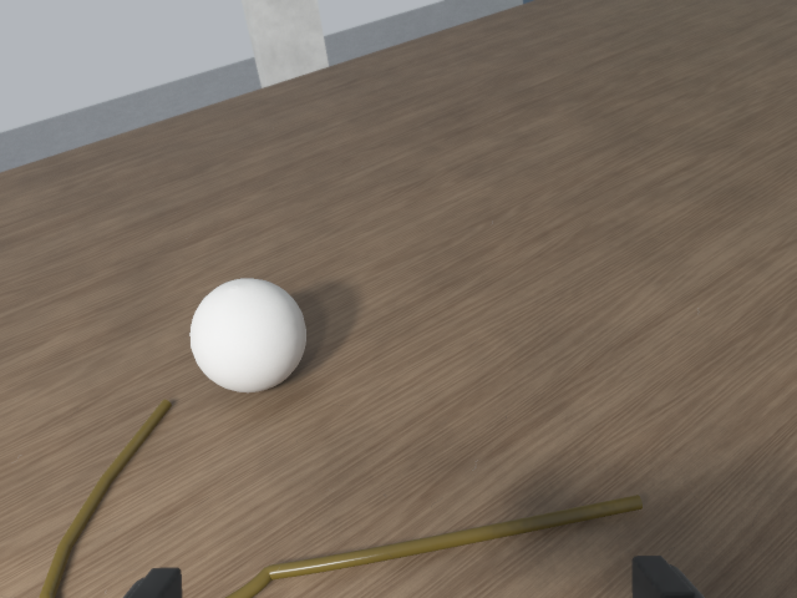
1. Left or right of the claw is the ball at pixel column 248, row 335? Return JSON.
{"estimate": "left"}
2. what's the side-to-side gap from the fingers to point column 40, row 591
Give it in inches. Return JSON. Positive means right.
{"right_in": -7}
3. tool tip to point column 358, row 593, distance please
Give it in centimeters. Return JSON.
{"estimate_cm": 16}
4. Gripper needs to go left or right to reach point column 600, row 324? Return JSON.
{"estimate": "right"}
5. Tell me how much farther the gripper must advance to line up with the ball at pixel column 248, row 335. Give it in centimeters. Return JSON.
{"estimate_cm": 23}
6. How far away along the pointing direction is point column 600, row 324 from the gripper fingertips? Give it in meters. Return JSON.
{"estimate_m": 0.28}
